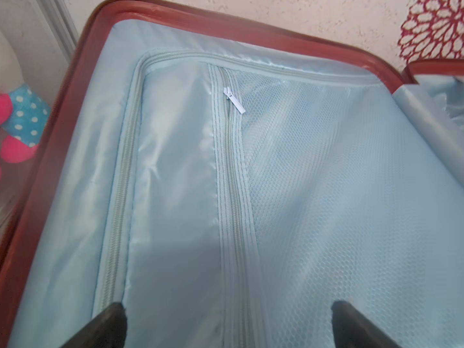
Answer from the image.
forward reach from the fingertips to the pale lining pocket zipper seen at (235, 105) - 16.4 centimetres
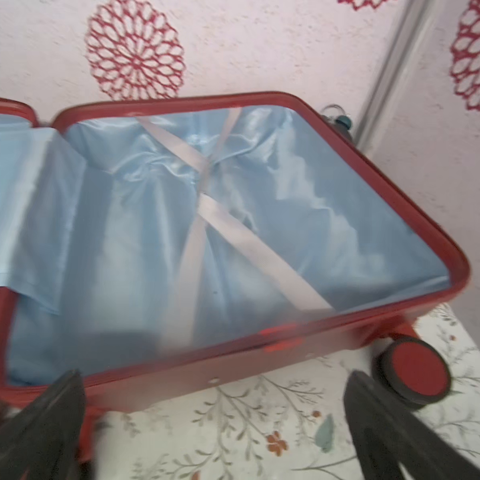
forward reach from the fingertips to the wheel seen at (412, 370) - 12.2 centimetres
